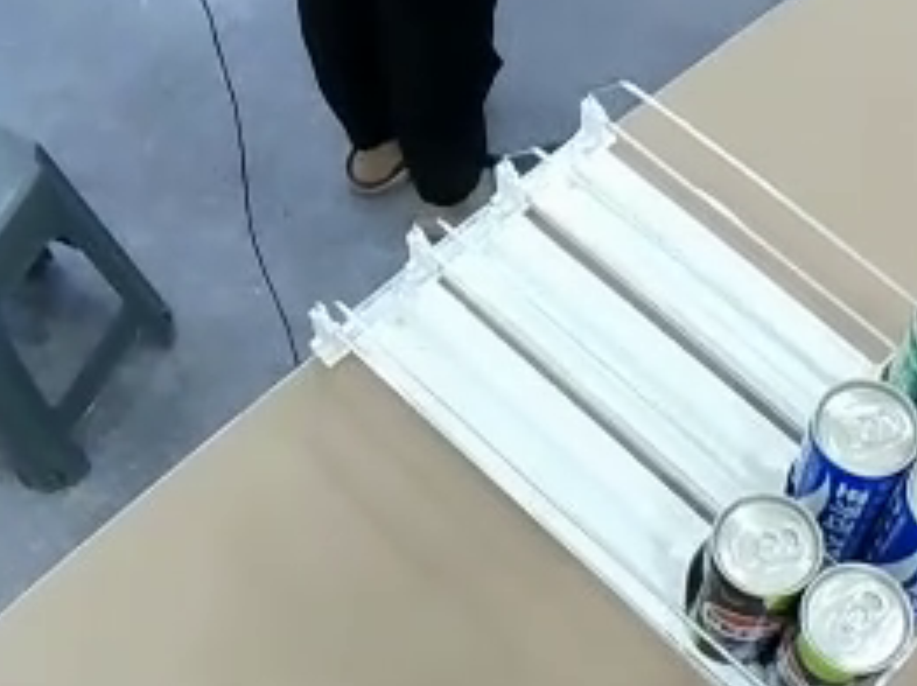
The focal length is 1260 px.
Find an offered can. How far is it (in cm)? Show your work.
Pixel: (862, 442)
Opposite edges: (806, 441), (893, 493)
Size in pixels = sqrt((893 - 806)^2 + (493 - 441)^2) = 101 px
Real size: about 4.7 cm
Depth = focal length * real size / size in pixels = 1260 * 4.7 / 101 = 58.6 cm
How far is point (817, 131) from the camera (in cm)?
82.2
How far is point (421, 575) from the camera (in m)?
0.693
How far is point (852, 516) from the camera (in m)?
0.601
